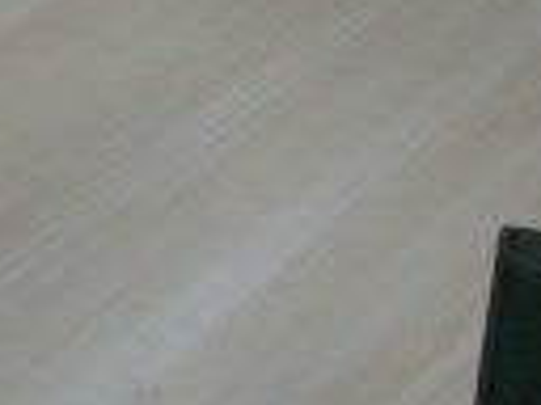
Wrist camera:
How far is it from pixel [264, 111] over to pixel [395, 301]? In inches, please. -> ~1.9 in
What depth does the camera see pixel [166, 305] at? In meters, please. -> ~0.158 m
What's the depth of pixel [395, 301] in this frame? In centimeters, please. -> ~16.7 cm
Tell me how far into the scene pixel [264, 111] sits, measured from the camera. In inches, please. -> ~7.5 in
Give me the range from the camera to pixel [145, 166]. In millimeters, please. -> ~176 mm
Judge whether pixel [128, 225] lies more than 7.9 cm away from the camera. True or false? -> true
